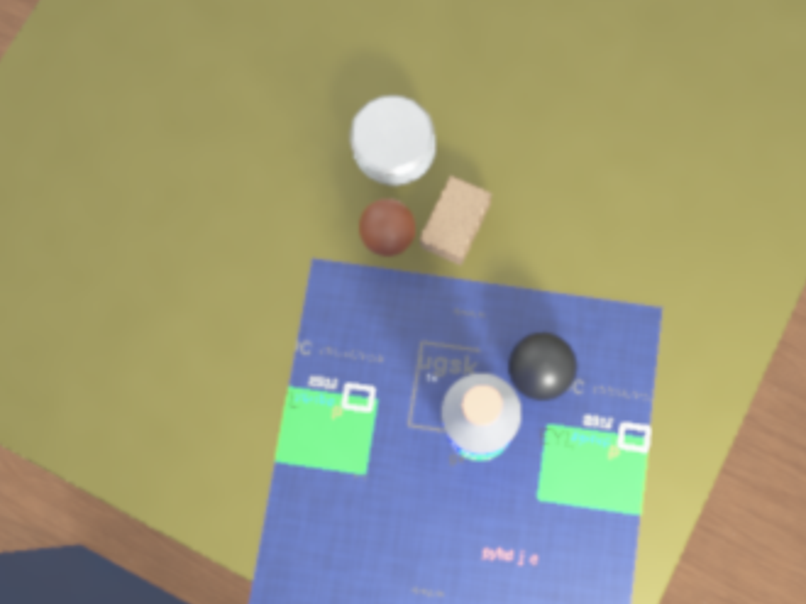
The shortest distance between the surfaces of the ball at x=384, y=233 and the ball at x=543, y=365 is 146 mm.
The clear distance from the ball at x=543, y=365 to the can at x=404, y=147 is 206 mm.
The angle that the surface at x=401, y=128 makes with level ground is 0°.
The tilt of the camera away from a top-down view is 15°.
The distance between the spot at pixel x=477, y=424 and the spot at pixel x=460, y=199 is 279 mm.
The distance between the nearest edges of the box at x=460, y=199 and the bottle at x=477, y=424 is 133 mm.
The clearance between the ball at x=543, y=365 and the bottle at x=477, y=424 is 15 mm.
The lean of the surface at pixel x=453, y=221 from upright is 90°.
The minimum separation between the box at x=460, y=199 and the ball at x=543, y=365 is 103 mm.
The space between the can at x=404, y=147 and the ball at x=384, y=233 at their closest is 27 mm.
